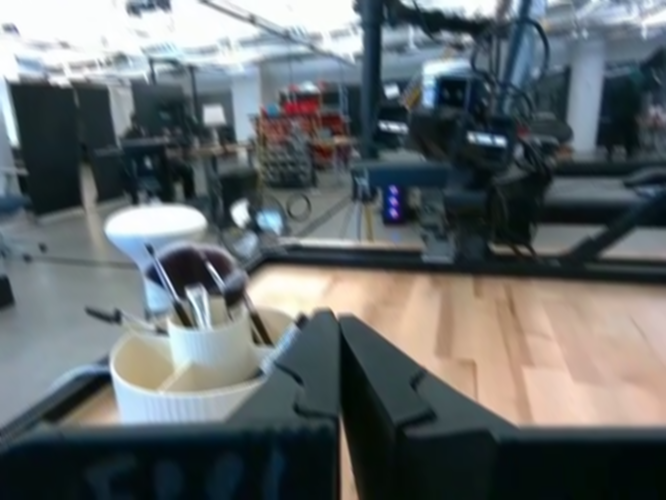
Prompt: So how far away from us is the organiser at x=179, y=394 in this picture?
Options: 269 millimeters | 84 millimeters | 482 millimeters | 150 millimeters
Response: 269 millimeters

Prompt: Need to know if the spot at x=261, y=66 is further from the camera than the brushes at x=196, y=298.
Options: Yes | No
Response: Yes

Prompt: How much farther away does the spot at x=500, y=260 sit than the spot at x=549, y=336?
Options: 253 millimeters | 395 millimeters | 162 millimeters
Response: 162 millimeters

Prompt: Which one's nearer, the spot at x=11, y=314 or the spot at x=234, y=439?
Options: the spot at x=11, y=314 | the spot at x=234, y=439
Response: the spot at x=234, y=439

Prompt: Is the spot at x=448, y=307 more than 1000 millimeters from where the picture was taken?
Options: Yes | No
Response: No

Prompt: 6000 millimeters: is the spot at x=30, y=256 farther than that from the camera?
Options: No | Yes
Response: No

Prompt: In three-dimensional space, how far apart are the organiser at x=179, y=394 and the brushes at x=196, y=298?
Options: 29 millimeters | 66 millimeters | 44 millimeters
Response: 66 millimeters

